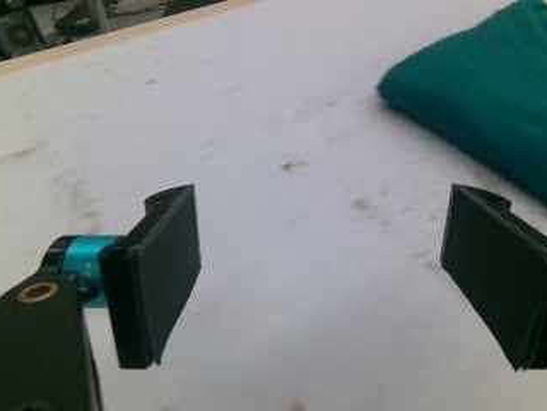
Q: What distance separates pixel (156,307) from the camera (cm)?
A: That's 8.0 centimetres.
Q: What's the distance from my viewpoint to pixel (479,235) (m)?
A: 0.089 metres from the camera.
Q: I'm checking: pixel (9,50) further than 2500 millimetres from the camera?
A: No
